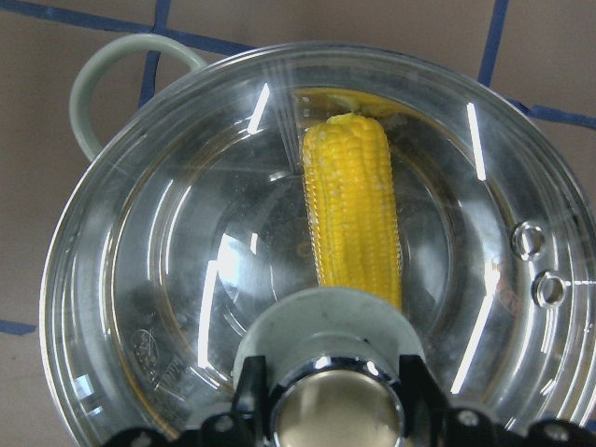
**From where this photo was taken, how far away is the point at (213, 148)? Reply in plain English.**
8.8 in.

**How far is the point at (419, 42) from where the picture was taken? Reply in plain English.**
The depth is 12.6 in.

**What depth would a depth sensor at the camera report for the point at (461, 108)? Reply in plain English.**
Maybe 7.5 in.

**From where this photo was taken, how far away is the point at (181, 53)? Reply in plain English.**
It's 8.0 in away.

